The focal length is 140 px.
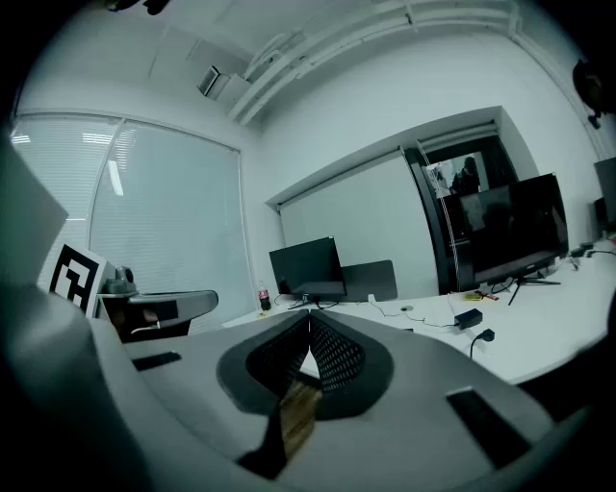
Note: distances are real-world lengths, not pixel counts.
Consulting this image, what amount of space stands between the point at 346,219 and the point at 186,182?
1.420 m

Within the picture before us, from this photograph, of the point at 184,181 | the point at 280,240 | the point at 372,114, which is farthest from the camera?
the point at 280,240

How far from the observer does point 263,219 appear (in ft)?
4.948

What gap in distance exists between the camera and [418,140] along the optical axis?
2.569 ft

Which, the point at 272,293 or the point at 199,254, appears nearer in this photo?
the point at 199,254

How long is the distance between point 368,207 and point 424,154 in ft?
1.976

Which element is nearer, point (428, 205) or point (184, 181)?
point (428, 205)

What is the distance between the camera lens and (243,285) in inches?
48.12

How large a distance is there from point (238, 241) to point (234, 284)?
39.7 centimetres

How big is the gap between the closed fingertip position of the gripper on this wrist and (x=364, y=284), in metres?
0.870

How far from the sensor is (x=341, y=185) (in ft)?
3.862

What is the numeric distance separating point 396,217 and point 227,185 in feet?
4.995

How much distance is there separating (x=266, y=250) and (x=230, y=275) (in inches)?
16.95

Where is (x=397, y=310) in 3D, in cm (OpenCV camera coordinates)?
(45.2, 35.3, 63.8)

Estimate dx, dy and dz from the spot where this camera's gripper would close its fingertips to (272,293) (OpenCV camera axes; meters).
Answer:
(-0.350, 0.458, 1.264)

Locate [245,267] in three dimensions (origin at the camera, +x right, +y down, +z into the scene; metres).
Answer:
(-0.586, 0.241, 1.281)

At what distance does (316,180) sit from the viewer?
1.262 m

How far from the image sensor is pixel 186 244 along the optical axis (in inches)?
36.87

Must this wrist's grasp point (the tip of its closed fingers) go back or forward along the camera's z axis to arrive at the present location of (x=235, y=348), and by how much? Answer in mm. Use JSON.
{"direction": "back", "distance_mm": 52}

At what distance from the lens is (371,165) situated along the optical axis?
1.014 m

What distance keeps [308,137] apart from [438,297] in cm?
156.3

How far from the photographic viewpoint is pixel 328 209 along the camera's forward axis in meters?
1.256

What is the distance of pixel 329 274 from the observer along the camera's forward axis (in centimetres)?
88.4

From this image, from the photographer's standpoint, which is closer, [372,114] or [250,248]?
[372,114]

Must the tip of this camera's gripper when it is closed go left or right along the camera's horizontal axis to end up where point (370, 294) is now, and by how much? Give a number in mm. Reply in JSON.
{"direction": "right", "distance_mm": 389}

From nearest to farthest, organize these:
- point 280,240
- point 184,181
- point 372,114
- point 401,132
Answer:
point 401,132, point 372,114, point 184,181, point 280,240

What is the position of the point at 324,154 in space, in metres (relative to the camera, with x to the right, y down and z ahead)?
(0.128, -0.718, 1.091)
